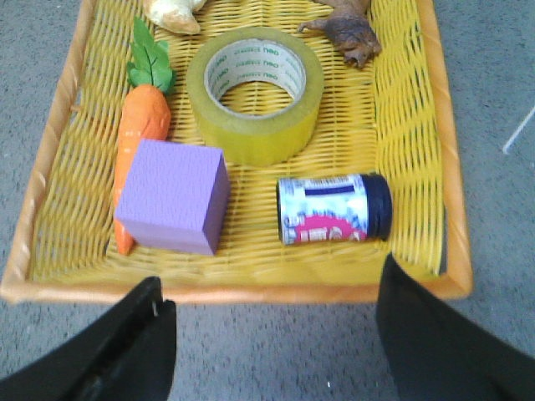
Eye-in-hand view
Q1. In a top-to-bottom list of what's in the photo, would the tape be placed after the purple block at (171, 206)?
A1. no

Q2. Which side edge, right or left, would the small bottle at (348, 206) leave the frame through if it took the shortest horizontal path out?
A2. right

Q3. To drag a selection box from the center of the purple block at (171, 206) to the center of the tape in top-origin pixel coordinates, would the y displacement be positive or negative?
A3. negative

Q4. Which would survive longer if the image were gradually cropped from the right: the purple block at (171, 206) or the small bottle at (348, 206)?
A4. the purple block

